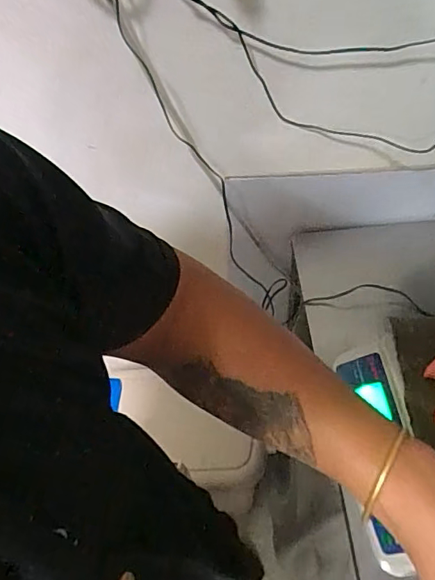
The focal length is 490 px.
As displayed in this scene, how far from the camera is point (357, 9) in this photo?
0.475 m

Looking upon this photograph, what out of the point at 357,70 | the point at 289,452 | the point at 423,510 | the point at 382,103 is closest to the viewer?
the point at 423,510

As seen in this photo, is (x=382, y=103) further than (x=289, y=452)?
Yes

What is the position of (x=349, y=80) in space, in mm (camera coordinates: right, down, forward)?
(156, -246, 557)

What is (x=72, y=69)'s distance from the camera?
0.516 m

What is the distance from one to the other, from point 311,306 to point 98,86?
380 millimetres

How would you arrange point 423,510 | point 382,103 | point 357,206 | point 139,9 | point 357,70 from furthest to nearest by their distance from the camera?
point 357,206 → point 382,103 → point 357,70 → point 139,9 → point 423,510

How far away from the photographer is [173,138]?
558 millimetres

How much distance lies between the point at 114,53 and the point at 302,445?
16.32 inches

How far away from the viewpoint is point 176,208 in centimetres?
65.1

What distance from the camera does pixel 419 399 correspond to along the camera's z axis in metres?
0.527

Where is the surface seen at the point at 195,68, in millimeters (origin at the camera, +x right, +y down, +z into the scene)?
(-24, -242, 516)

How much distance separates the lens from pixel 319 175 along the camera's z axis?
2.102ft

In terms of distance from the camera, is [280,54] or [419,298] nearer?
[280,54]

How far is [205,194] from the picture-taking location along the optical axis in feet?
2.049

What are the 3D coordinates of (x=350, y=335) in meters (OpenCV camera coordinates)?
(0.181, 0.060, 0.677)

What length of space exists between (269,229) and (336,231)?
0.318 ft

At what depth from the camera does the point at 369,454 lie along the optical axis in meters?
0.336

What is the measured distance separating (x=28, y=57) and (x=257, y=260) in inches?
16.53

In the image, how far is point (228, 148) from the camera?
604 millimetres

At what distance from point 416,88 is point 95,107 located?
386 millimetres

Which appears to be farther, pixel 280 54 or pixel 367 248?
pixel 367 248

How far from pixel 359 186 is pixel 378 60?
0.178 metres
